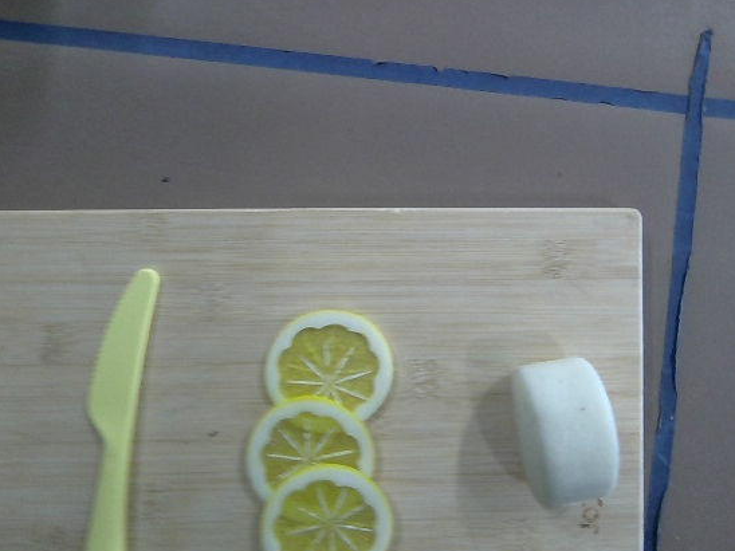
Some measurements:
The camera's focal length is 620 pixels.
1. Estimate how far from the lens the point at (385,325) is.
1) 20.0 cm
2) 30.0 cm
2) 30.0 cm
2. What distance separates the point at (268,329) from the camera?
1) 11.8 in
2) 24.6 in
1) 11.8 in
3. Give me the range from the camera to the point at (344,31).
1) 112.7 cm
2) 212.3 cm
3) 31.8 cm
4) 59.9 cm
3) 31.8 cm
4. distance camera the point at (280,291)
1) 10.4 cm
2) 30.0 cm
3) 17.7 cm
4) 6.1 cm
2) 30.0 cm
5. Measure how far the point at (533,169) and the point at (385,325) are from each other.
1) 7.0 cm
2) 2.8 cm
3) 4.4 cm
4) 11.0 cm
4) 11.0 cm
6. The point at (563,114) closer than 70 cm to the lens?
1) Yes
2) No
1) Yes
